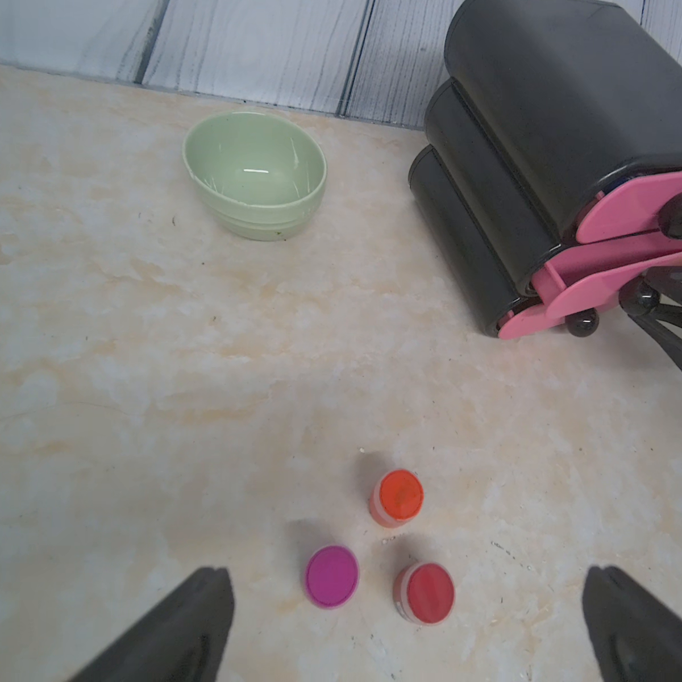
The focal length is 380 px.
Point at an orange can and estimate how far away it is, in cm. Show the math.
Location: (396, 498)
Endpoints: (375, 520), (417, 477)
Size in the image = √((417 − 375)² + (520 − 477)²) = 60 px
Physical size ≈ 3.8 cm
Distance from the camera = focal length × physical size / size in the image = 380 × 3.8 / 60 = 24.1 cm
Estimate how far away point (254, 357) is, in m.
0.300
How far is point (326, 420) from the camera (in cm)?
29.2
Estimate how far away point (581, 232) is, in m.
0.261
